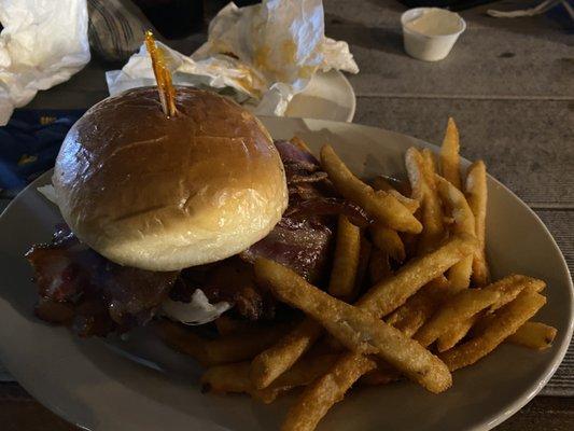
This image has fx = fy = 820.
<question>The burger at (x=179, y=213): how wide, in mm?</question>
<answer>148 millimetres</answer>
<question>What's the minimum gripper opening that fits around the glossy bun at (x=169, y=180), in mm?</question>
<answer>110 millimetres</answer>
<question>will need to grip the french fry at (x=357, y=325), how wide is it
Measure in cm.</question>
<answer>1.7 centimetres</answer>
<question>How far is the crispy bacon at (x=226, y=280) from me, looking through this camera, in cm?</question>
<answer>40.5 centimetres</answer>
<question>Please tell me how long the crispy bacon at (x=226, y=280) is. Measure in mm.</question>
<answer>170 millimetres</answer>
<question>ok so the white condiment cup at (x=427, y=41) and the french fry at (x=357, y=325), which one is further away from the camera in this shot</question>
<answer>the white condiment cup</answer>
